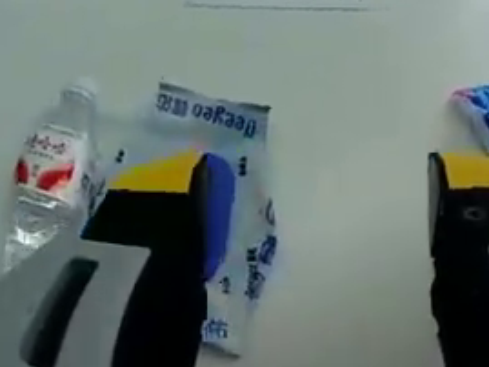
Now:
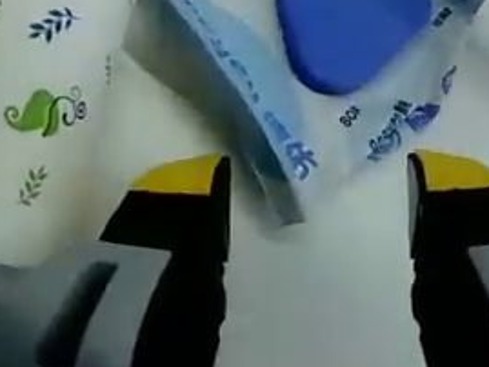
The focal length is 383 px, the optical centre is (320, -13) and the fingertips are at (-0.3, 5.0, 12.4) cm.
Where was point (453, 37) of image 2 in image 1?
[258, 176]
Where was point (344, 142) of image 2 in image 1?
[234, 302]
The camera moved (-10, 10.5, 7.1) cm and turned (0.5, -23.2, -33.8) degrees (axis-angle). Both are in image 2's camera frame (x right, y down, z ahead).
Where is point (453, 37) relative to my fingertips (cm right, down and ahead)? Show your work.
Same point in image 1: (258, 176)
Lens distortion: too large to triangulate
Depth by eye ~ 22.8 cm
Right of the camera ~ 8.3 cm
Down from the camera ~ 3.1 cm
From the fingertips = (right, down, depth) - fingertips = (8.3, 3.1, 22.8) - (-0.3, 5.0, 12.4) = (8.6, -1.9, 10.4) cm
Between the fingers? no
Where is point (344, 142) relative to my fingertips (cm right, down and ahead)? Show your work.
Same point in image 1: (234, 302)
Lens distortion: too large to triangulate
Depth by eye ~ 14.8 cm
Right of the camera ~ 1.0 cm
Down from the camera ~ 6.3 cm
From the fingertips = (right, down, depth) - fingertips = (1.0, 6.3, 14.8) - (-0.3, 5.0, 12.4) = (1.3, 1.3, 2.4) cm
Between the fingers? no
